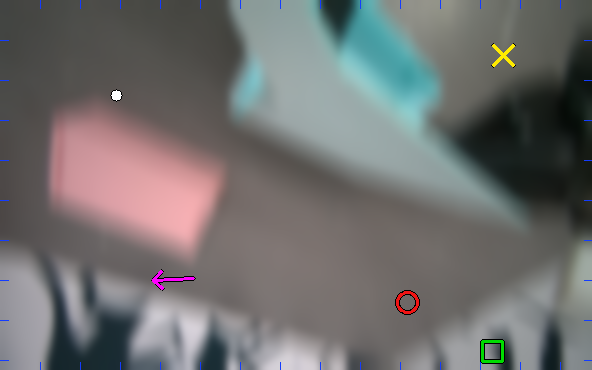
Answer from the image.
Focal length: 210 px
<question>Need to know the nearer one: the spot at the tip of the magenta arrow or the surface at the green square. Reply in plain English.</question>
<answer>The spot at the tip of the magenta arrow, it seems.</answer>
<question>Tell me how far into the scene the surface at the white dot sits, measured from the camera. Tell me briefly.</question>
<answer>Close to 0.216m.</answer>
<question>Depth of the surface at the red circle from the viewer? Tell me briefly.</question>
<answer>Roughly 0.451m from the viewpoint.</answer>
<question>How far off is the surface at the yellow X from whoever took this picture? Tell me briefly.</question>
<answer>0.224m, roughly.</answer>
